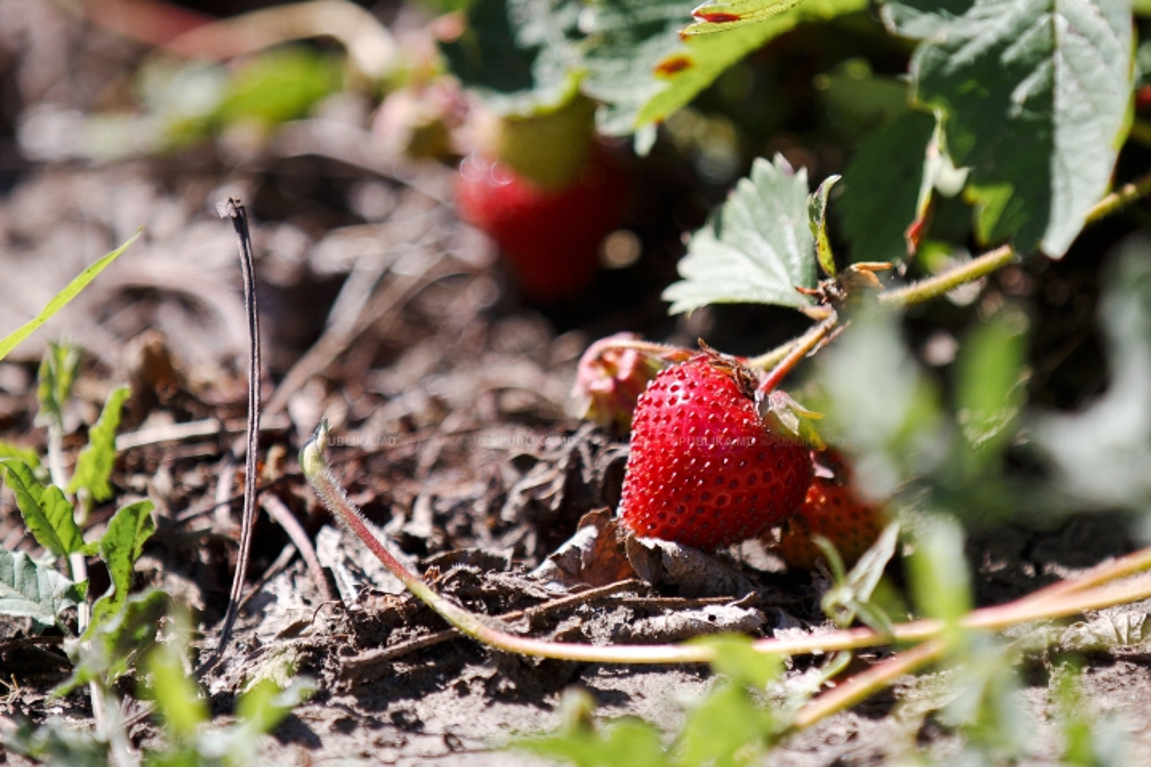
**What's the actual width across the green serrated leaf at pixel (752, 245)?**
0.9 inches

**What's the real length of the green serrated leaf at pixel (752, 245), longest dimension?**
1.3 inches

**How much distance separates the camera from the red strawberry at pixel (544, 194)?**
15.3 inches

**Which is closer: the dark dry stick, the thin green stem at pixel (867, 684)?**
The thin green stem

**Give the true size of the dark dry stick along its longest axis.**
2.8 inches

**What would you say the width of the red strawberry at pixel (544, 194) is?**
1.6 inches

